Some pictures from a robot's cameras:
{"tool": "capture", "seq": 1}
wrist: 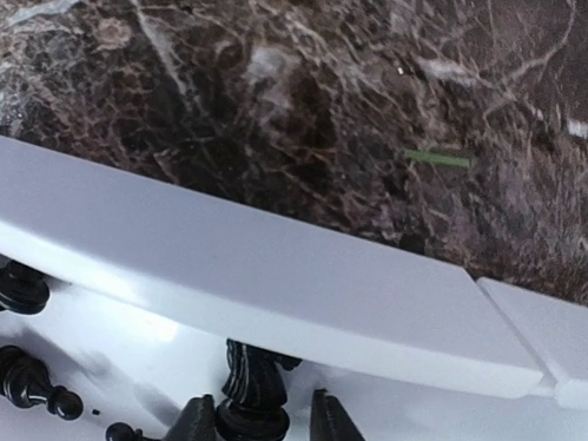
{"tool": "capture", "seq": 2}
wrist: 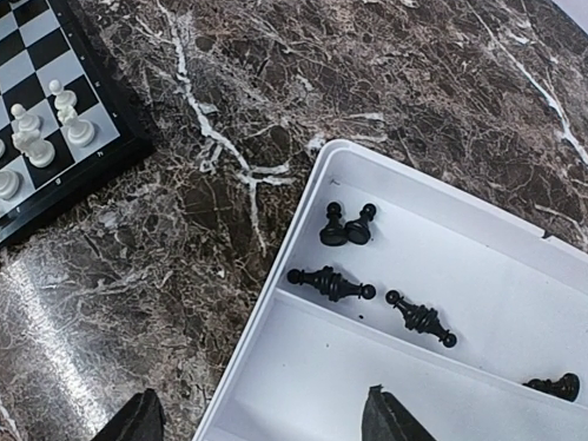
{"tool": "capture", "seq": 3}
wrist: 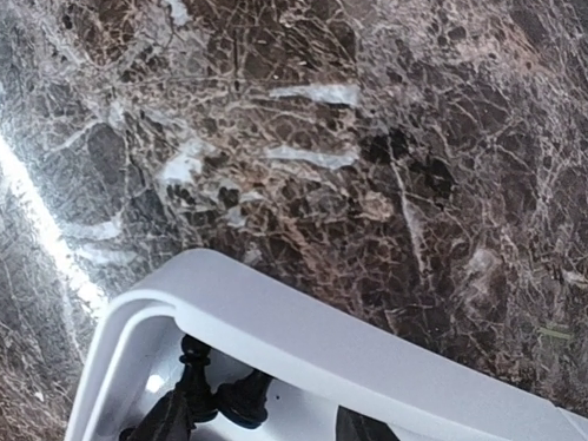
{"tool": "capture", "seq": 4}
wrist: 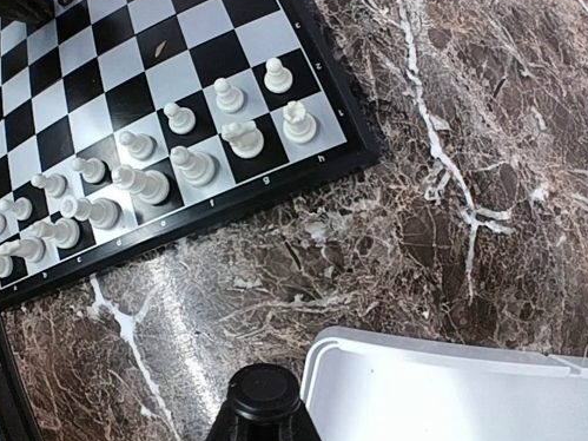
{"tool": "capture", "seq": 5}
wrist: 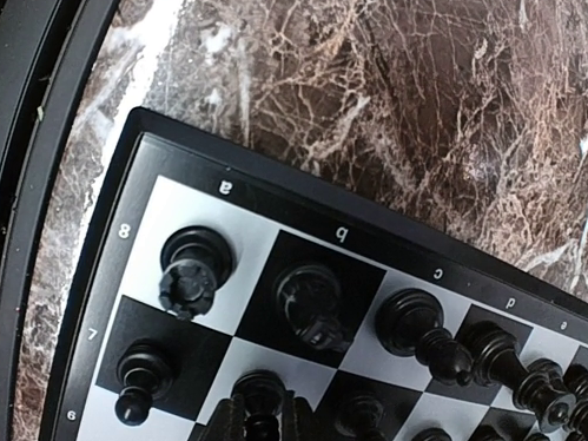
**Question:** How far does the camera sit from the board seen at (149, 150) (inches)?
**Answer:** 4 inches from the camera.

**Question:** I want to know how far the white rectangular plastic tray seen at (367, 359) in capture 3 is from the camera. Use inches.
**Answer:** Roughly 3 inches from the viewpoint.

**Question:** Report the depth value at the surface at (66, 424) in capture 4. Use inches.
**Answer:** 9 inches, roughly.

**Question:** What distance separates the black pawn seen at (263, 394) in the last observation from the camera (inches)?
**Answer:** Roughly 4 inches.

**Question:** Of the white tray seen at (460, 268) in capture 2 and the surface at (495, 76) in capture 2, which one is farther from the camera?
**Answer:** Looks like the surface at (495, 76) in capture 2.

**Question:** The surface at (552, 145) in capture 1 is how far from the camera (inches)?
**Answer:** Estimated at 3 inches.

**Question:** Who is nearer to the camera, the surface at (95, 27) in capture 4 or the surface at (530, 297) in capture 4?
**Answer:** That would be the surface at (530, 297) in capture 4.

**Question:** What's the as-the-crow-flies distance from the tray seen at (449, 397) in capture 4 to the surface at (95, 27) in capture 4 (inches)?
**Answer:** Just about 13 inches.

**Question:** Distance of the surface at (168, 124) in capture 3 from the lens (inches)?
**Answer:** About 4 inches from the camera.

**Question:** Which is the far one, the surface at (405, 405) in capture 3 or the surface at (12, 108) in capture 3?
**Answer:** The surface at (12, 108) in capture 3 is further.

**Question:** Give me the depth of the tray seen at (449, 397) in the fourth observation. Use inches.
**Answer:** It's roughly 8 inches from the lens.

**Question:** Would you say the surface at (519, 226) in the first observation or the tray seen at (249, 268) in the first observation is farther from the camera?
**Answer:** The surface at (519, 226) in the first observation is deeper.

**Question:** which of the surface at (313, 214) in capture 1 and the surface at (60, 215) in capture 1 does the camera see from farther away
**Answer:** The surface at (313, 214) in capture 1, by depth.

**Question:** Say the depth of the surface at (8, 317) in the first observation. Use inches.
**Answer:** About 4 inches.

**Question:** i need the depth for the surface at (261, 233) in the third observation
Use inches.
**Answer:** About 4 inches from the camera.

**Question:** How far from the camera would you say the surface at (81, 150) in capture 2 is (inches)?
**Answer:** Maybe 9 inches.

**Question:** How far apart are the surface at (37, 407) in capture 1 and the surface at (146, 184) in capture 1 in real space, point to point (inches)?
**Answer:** Looks like 3 inches.

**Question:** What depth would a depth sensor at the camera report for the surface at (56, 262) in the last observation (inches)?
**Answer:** Estimated at 4 inches.

